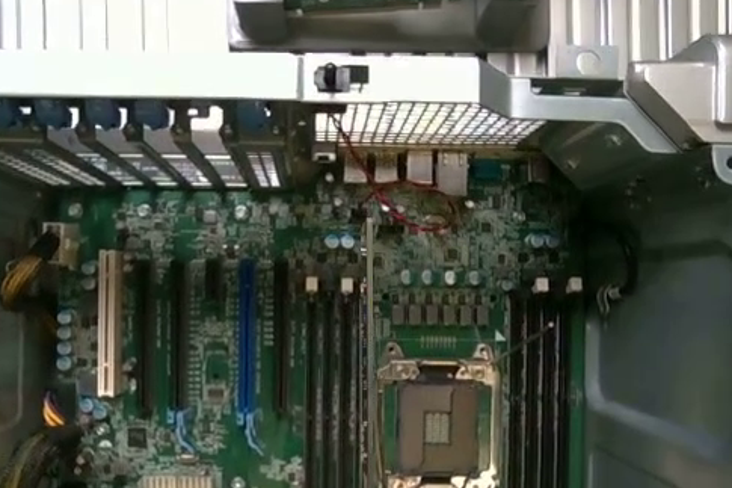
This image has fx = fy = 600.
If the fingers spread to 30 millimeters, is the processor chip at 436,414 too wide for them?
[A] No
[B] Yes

[B]

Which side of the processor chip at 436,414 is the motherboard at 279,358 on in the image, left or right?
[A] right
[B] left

[B]

